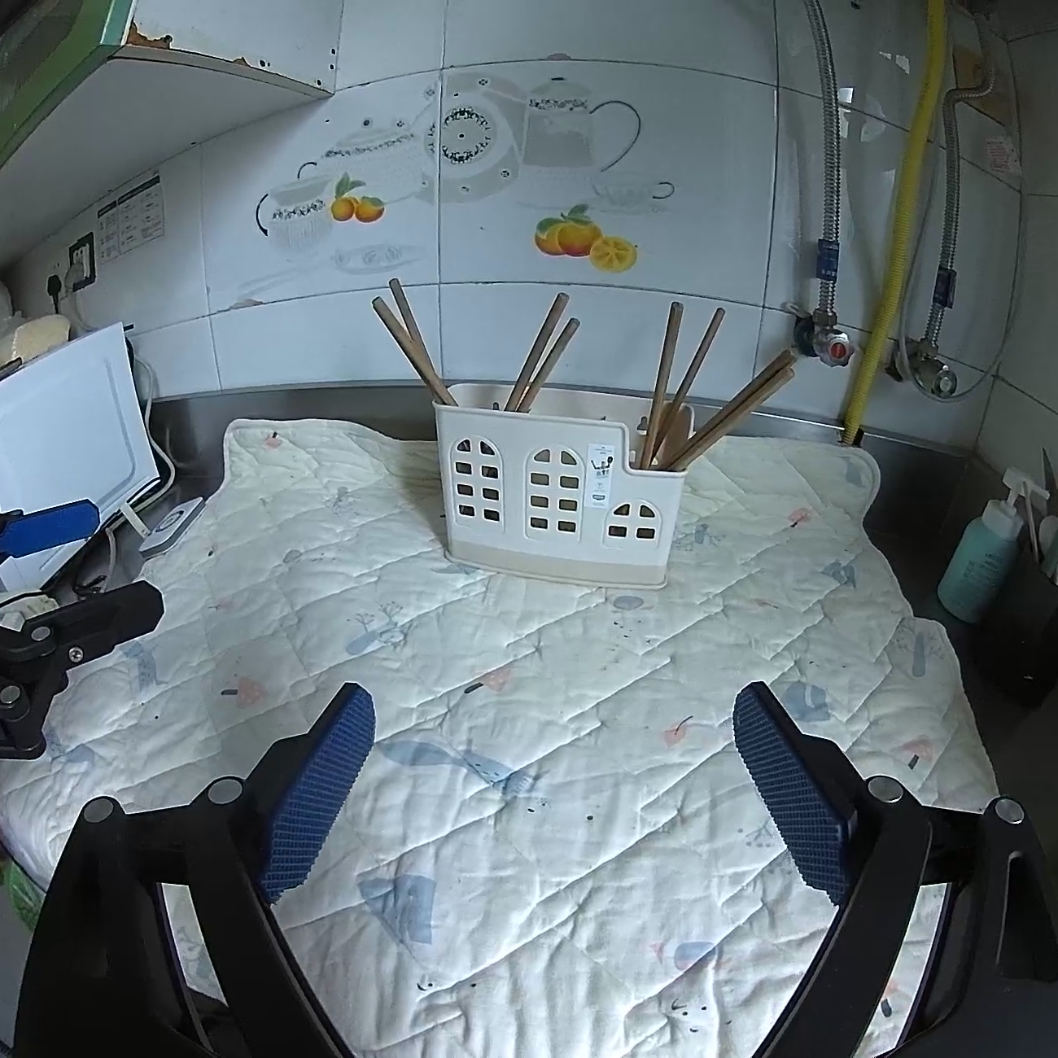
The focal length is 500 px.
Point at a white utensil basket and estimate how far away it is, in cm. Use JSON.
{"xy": [544, 494], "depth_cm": 37.7}
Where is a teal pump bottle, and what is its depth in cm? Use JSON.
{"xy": [979, 567], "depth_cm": 35.5}
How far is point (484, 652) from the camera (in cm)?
34.9
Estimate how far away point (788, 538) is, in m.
0.478
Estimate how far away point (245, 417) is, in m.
0.548
